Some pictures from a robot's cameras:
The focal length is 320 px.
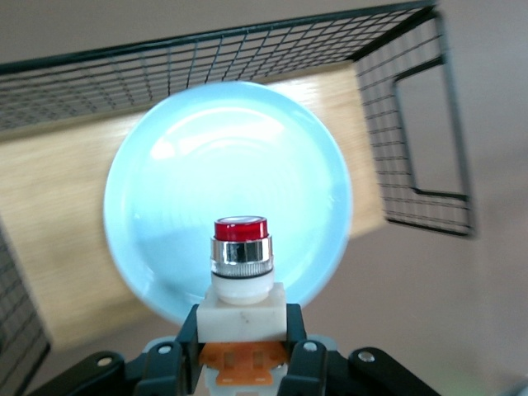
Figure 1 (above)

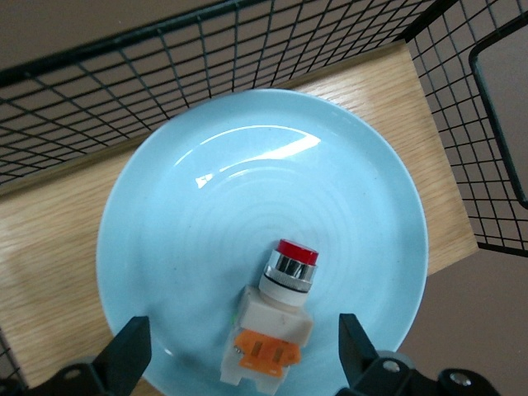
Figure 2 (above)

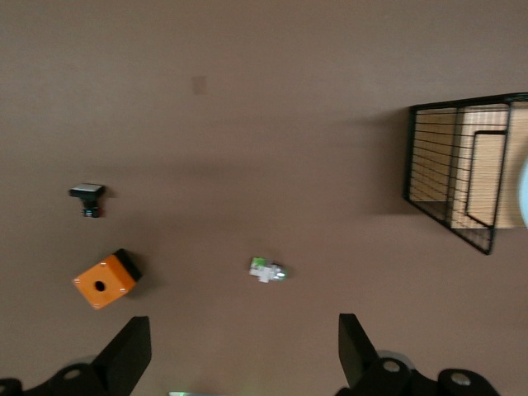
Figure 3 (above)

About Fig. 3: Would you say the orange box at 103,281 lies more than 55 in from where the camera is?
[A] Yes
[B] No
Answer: B
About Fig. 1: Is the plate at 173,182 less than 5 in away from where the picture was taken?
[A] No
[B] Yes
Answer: A
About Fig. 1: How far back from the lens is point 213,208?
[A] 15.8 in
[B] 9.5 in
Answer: B
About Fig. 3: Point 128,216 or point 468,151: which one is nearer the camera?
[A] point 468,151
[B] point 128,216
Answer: A
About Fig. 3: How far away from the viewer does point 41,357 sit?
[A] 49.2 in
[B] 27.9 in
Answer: B
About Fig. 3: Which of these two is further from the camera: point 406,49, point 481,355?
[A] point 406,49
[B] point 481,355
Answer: B
